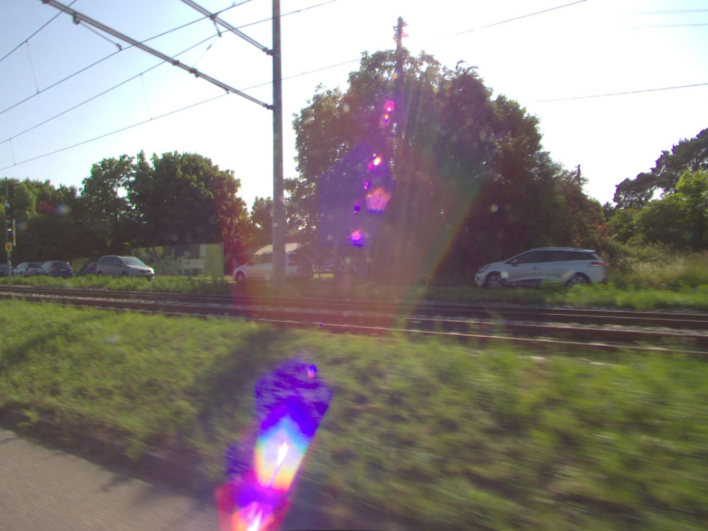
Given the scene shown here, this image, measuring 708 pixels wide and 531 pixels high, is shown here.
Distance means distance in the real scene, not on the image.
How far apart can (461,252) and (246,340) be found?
1618cm

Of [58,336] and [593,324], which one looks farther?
[593,324]

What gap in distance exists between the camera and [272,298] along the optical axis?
41.4 ft

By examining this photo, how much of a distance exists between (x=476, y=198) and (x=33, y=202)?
4852 centimetres

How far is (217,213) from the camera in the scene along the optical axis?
54119mm

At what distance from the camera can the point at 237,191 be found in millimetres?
59998

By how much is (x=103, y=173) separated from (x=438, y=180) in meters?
45.1

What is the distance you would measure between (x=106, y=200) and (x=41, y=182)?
77.9 ft

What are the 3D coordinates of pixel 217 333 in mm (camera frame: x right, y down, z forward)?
(-1659, 798, 5202)

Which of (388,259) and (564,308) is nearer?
(564,308)

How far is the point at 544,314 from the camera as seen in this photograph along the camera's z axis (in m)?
9.29

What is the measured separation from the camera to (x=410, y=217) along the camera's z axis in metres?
20.7

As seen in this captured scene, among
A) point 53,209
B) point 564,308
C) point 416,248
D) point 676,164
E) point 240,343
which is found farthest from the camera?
point 676,164

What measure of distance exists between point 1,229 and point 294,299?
49.1 m

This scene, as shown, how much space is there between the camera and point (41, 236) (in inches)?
1712

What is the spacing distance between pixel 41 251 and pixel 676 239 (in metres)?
56.1

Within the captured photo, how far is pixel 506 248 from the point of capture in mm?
19998

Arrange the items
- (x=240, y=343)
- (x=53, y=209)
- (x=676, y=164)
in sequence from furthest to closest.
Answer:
(x=676, y=164) → (x=53, y=209) → (x=240, y=343)

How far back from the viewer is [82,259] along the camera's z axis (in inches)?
1837

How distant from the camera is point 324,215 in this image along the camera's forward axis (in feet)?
87.0

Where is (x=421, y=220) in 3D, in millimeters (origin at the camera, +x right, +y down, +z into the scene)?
(2968, -1889, 19371)

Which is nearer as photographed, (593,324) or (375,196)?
(593,324)

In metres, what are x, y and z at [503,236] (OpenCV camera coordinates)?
(6.97, -1.28, 20.75)
